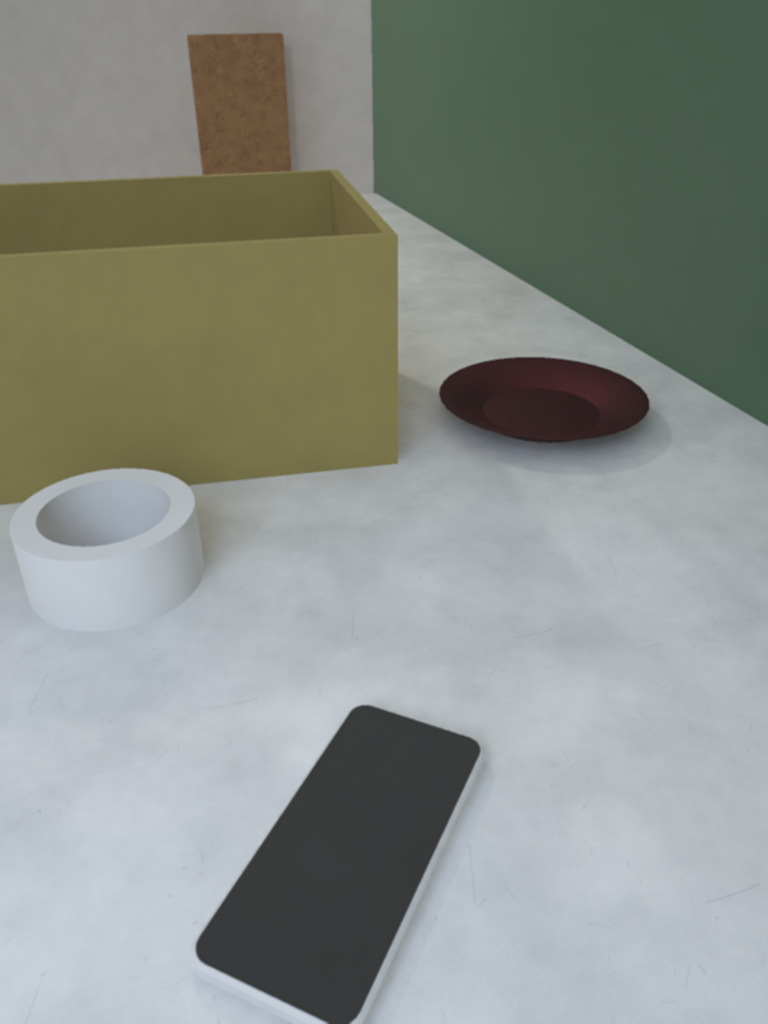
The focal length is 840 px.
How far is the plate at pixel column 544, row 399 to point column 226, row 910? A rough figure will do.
~52 cm
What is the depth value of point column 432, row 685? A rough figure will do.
~43 cm
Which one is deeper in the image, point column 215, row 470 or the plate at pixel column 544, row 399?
the plate at pixel column 544, row 399
